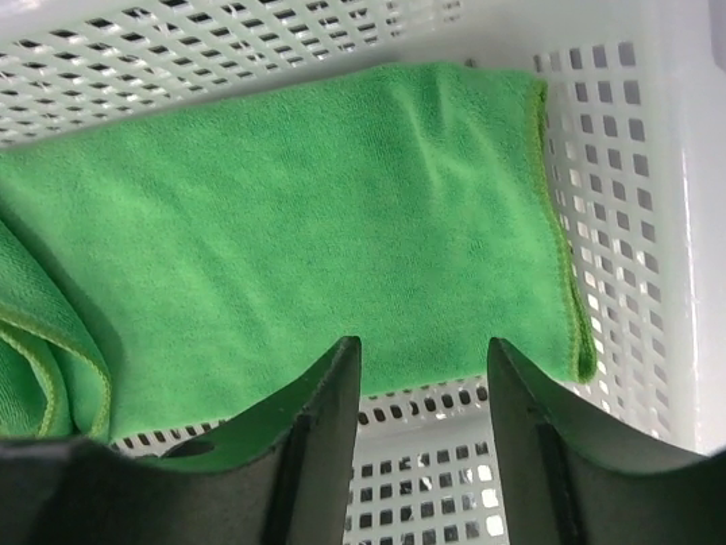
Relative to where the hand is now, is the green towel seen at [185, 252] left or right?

Left for the green towel seen at [185, 252].

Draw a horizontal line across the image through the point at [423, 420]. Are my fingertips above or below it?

The fingertips appear above the point at [423, 420] in the image.

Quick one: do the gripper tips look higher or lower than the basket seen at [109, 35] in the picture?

The gripper tips are lower in the picture.

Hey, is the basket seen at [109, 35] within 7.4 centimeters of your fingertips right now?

No.

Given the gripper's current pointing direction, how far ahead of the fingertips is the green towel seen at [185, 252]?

3.0 inches.

